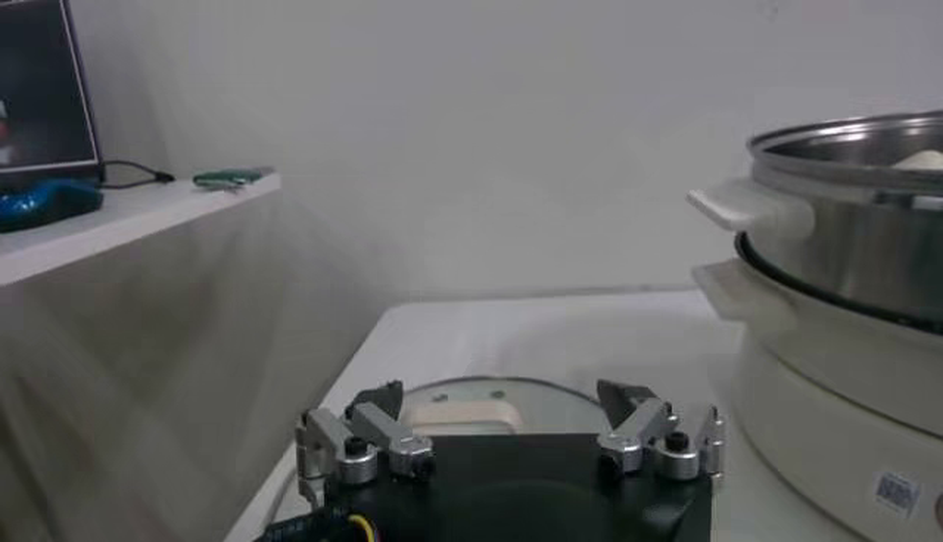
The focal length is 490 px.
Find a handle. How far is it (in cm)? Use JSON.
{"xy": [747, 208], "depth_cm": 27.7}
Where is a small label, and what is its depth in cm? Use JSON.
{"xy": [895, 492], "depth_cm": 25.1}
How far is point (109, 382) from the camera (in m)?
0.85
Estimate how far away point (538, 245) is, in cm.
65.4
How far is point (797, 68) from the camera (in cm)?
53.6
